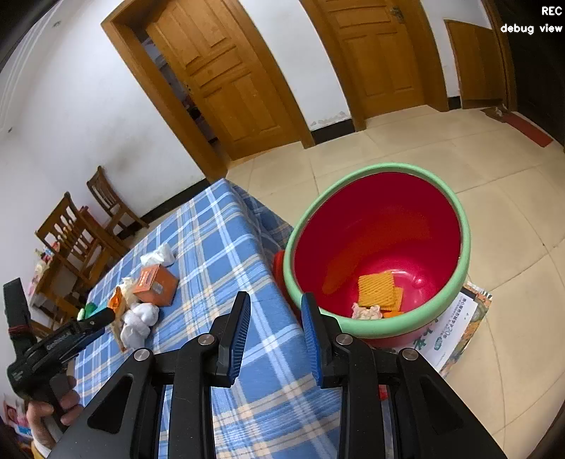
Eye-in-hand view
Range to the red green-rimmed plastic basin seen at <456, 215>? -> It's about 8 inches away.
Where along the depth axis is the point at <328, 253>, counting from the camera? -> The camera is 15 inches from the point at <328, 253>.
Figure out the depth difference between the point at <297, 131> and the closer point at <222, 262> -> About 50 inches.
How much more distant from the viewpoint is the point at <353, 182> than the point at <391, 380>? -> Depth difference is 10 inches.
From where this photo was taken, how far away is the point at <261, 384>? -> Maybe 6 inches.
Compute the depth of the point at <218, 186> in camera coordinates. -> Close to 18 inches.
